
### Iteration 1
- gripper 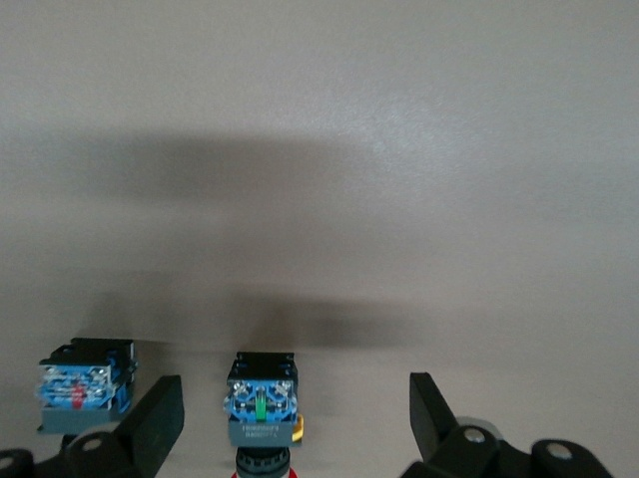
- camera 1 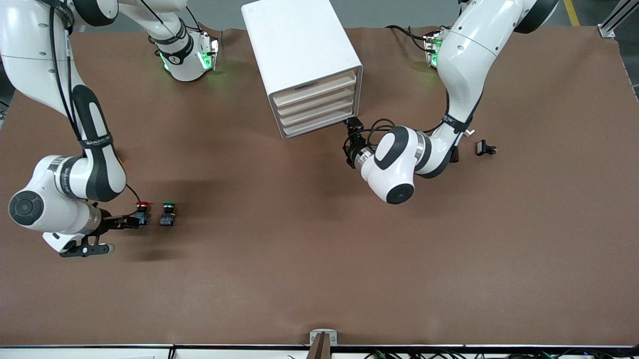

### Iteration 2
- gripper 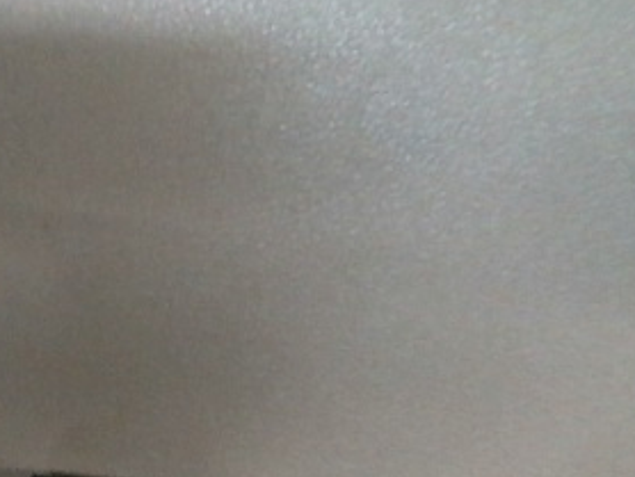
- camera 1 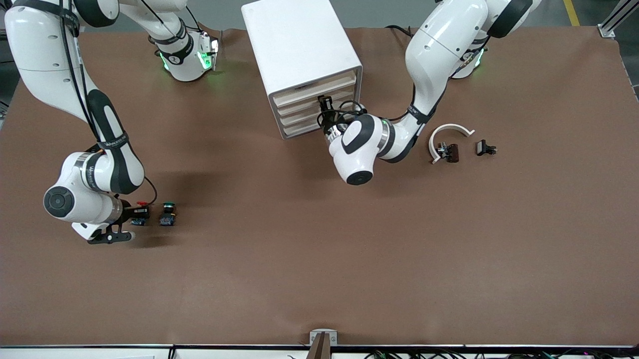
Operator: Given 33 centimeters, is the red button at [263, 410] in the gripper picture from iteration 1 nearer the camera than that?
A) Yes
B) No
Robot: A
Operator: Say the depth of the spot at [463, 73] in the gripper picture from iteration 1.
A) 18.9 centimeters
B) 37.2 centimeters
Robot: A
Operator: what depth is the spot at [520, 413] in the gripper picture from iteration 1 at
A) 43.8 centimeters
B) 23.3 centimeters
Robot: B
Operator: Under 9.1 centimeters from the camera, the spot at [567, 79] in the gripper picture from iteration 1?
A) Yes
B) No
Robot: B
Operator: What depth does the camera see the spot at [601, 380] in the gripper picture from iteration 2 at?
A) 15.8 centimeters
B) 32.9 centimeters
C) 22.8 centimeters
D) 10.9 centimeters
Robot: A
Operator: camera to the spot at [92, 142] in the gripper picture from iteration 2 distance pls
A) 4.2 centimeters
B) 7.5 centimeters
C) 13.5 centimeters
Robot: C
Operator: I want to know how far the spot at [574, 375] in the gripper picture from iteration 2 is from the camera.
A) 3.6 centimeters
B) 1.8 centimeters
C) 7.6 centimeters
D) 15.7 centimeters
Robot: D
